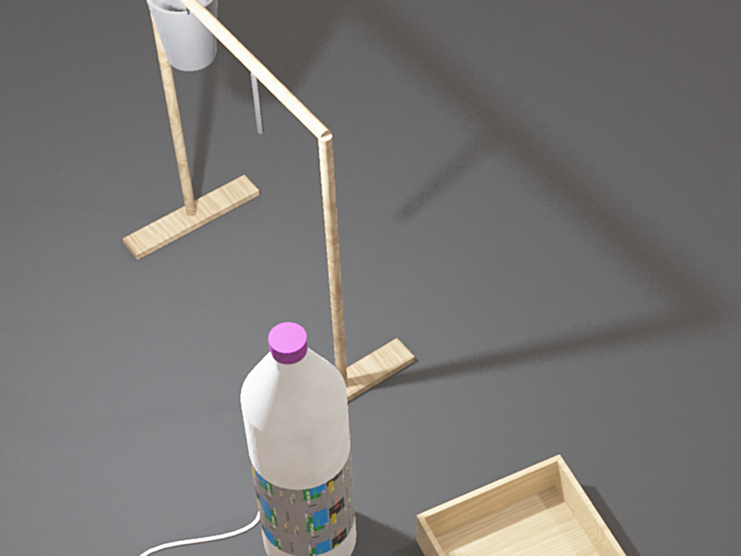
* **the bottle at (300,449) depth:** 1.25 m.
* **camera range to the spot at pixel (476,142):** 1.78 m.
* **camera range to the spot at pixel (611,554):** 1.39 m.
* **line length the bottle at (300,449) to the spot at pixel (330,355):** 0.34 m.
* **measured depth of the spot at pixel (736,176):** 1.73 m.
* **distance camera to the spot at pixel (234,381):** 1.57 m.
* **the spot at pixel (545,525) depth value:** 1.45 m.
